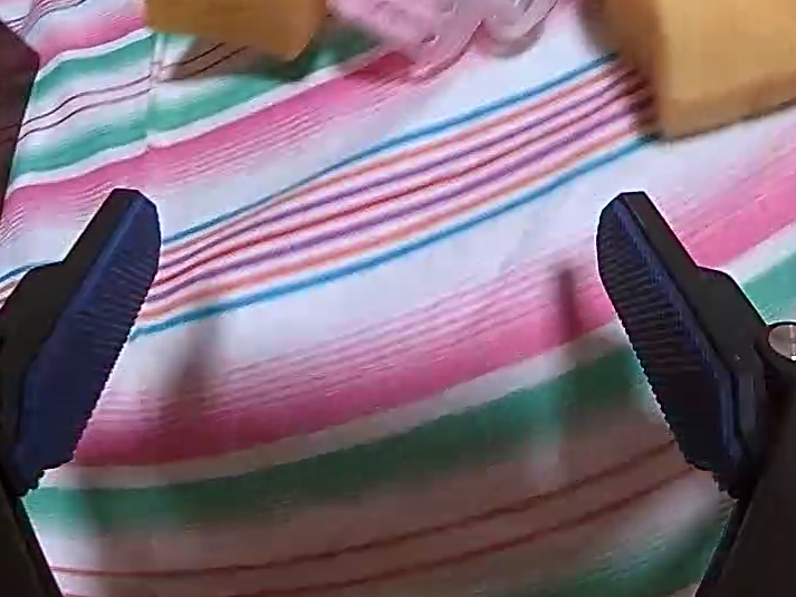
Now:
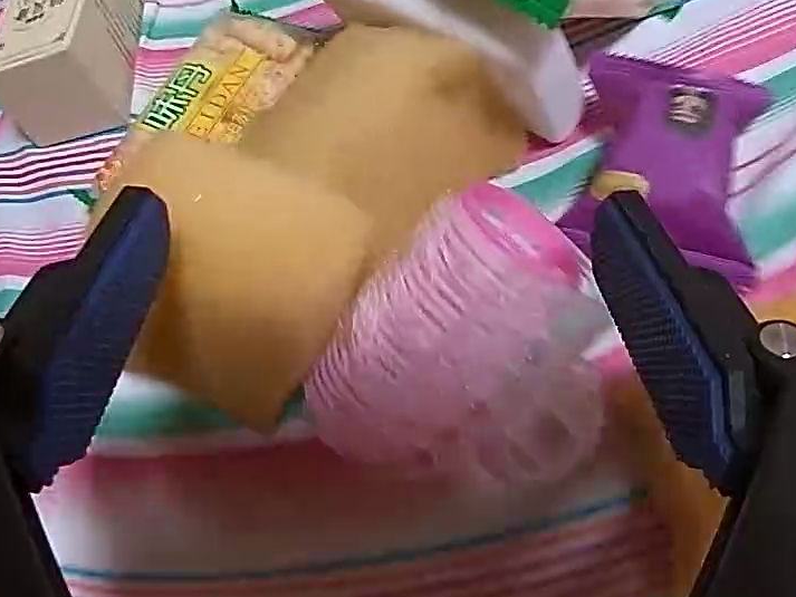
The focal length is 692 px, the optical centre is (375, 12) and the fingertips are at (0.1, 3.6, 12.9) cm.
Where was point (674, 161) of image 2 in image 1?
out of view
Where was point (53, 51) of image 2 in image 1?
out of view
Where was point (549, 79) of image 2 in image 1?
out of view
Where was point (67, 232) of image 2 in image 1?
[117, 13]
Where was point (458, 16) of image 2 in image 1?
out of view
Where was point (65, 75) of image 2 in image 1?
out of view
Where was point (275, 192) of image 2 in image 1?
out of view
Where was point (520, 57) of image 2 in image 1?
out of view
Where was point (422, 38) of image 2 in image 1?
out of view
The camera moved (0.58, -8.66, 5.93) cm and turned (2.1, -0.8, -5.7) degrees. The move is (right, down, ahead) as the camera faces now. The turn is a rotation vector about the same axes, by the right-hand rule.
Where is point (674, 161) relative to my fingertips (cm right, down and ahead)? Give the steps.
In image 1: out of view, so can't triangulate
Estimated depth ≈ 15.9 cm
Right of the camera ≈ 7.5 cm
Down from the camera ≈ 3.7 cm
Offset = (right, down, depth) − fingertips = (7.5, 3.7, 15.9) − (0.1, 3.6, 12.9) = (7.4, 0.1, 3.0) cm
Would the fingertips close on that exact spot? no
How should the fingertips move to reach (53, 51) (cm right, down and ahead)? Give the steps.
In image 1: out of view, so can't triangulate
Estimated depth ≈ 24.6 cm
Right of the camera ≈ -12.4 cm
Down from the camera ≈ 1.5 cm
Offset = (right, down, depth) − fingertips = (-12.4, 1.5, 24.6) − (0.1, 3.6, 12.9) = (-12.5, -2.1, 11.7) cm
Would the fingertips close on that exact spot? no
